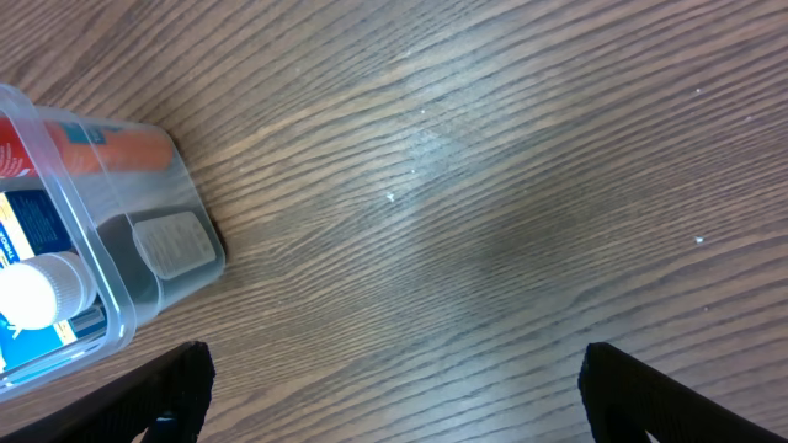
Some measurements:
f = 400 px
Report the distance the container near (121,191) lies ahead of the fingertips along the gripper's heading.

approx. 123 mm

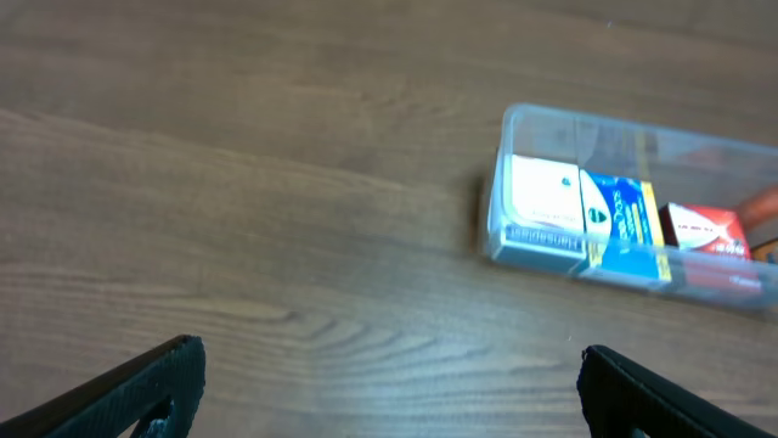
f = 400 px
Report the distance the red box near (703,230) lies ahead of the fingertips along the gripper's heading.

approx. 283 mm

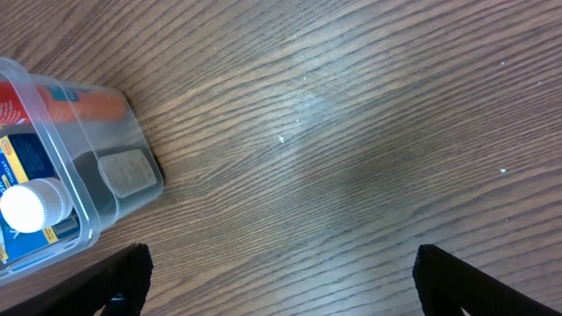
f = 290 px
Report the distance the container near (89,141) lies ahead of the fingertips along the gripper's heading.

approx. 118 mm

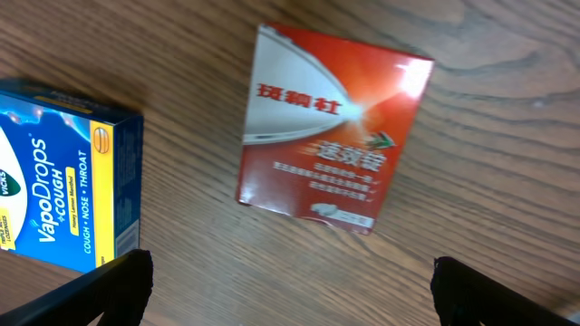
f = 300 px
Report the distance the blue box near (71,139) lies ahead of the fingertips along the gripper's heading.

approx. 73 mm

